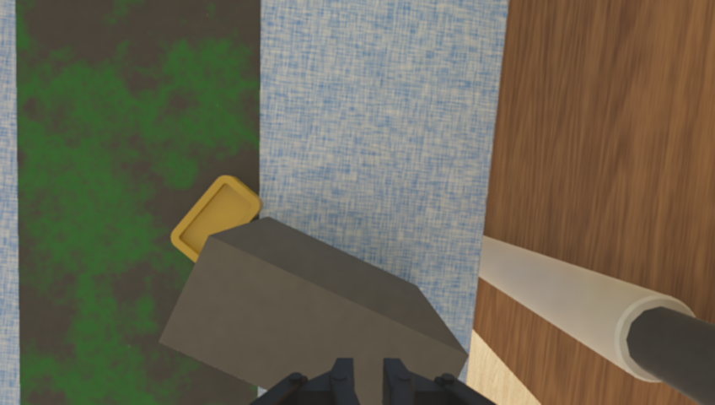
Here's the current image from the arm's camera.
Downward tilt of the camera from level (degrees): 88
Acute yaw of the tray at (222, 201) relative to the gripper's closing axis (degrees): 51
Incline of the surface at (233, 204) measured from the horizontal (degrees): 0
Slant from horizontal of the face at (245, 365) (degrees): 0
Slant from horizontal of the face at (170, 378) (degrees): 0
